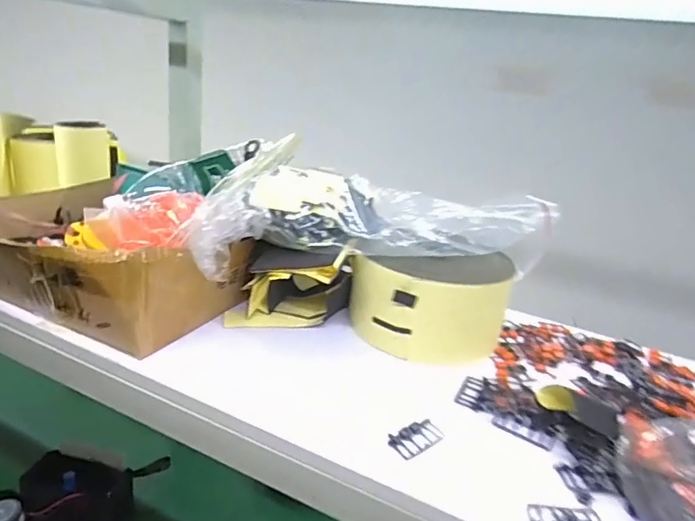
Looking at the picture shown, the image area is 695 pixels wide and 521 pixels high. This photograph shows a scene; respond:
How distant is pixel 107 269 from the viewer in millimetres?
466

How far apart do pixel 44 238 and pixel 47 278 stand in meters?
0.169

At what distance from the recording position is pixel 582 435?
0.454 m

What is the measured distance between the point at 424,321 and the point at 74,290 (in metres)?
0.356

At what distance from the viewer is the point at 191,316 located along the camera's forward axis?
0.541m

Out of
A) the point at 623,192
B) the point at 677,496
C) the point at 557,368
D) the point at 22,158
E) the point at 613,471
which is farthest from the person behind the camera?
the point at 623,192

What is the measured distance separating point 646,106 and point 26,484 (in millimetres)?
1643

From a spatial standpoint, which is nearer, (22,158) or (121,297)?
(121,297)

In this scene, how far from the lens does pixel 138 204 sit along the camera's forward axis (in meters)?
0.564

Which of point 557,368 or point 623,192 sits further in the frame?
point 623,192

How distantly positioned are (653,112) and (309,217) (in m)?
1.173

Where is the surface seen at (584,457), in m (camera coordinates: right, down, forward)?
(0.201, 0.168, 0.431)

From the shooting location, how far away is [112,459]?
964mm

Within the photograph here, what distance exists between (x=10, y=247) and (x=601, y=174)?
162.5 centimetres

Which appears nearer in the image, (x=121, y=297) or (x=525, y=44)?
(x=121, y=297)

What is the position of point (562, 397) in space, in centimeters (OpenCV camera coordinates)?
(19.4, 12.3, 45.6)

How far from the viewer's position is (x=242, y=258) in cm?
58.4

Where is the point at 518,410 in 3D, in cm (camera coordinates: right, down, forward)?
(16.3, 14.3, 48.2)

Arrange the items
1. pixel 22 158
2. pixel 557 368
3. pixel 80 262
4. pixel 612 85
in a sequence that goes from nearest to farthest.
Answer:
pixel 80 262 → pixel 557 368 → pixel 22 158 → pixel 612 85

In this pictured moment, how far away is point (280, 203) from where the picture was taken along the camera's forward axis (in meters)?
0.559

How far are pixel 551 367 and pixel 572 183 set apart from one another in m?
1.370

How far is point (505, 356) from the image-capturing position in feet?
1.920

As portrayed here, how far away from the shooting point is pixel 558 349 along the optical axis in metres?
0.608
